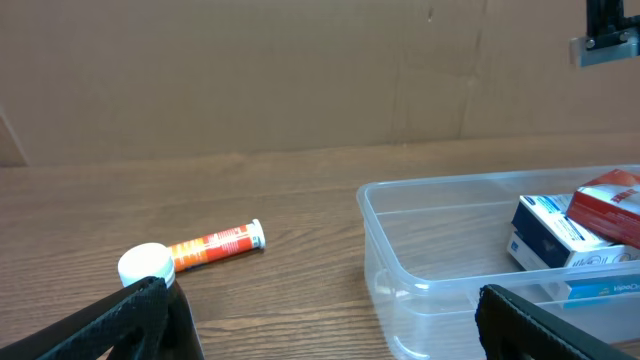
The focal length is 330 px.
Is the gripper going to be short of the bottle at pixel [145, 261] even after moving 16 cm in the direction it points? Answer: No.
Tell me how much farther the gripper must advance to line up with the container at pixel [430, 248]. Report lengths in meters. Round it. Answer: 0.23 m more.
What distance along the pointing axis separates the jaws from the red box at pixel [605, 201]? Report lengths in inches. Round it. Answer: 6 in ahead.
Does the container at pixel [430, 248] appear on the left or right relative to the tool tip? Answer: Should be right.
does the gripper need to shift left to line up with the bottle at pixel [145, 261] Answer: Yes.
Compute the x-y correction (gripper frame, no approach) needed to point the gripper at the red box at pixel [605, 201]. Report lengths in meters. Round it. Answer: The sideways and vertical offset from the gripper's axis to the red box at pixel [605, 201] is 0.23 m right and 0.06 m down.
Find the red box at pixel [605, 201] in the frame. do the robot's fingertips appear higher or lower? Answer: The robot's fingertips are lower in the frame.
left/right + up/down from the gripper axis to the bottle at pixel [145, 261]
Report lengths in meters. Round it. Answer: The sideways and vertical offset from the gripper's axis to the bottle at pixel [145, 261] is 0.11 m left and 0.06 m down.
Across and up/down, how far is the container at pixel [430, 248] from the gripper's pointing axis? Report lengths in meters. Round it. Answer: It's 0.13 m right and 0.16 m down in the gripper's frame.
